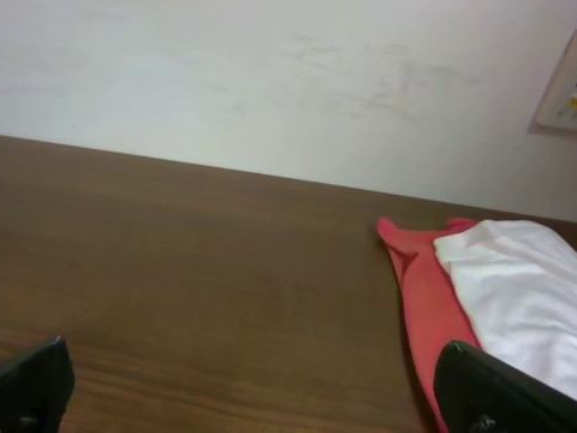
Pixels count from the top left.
fingertips to the white cloth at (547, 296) along approach axis: 25 centimeters
sideways alignment to the white cloth: Right 29 centimeters
